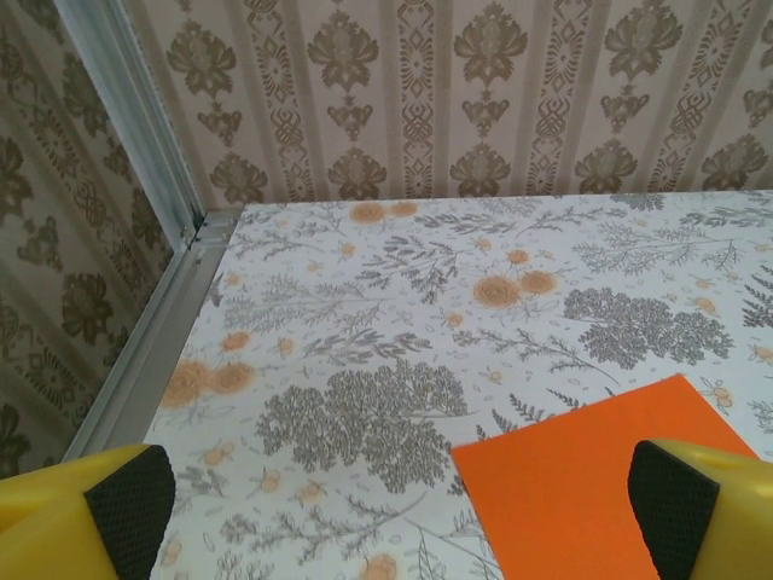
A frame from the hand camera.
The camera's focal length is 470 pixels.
Input: How should I move, left or right, to get my gripper in line with the orange sheet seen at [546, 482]?
Output: right
Input: Estimate how much forward motion is left before the fingertips come level with the orange sheet. (Unit: centimeters) Digits only.
Output: 15.2
